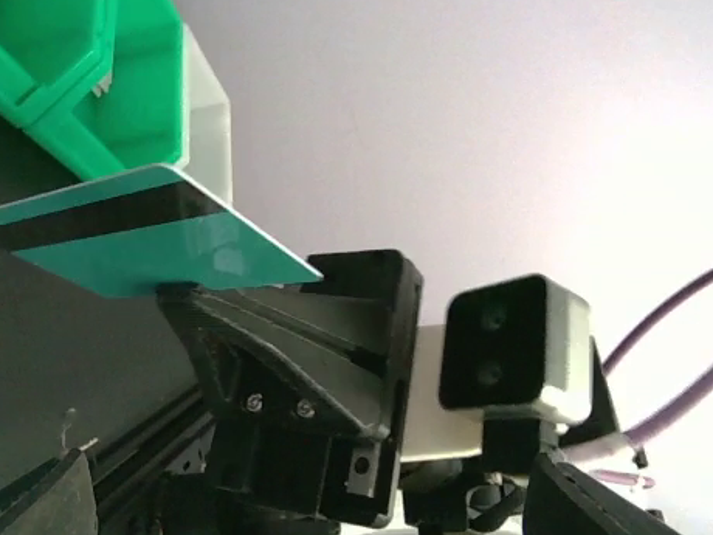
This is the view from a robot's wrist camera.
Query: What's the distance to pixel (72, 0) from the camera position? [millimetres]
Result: 375 millimetres.
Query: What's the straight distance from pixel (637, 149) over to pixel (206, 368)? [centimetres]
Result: 66.5 centimetres.
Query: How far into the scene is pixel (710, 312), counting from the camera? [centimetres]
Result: 72.2 centimetres.
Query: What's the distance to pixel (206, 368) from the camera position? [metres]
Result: 0.196 metres.
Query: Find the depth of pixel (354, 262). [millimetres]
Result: 237 millimetres.
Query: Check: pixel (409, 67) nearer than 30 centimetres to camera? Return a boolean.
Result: False
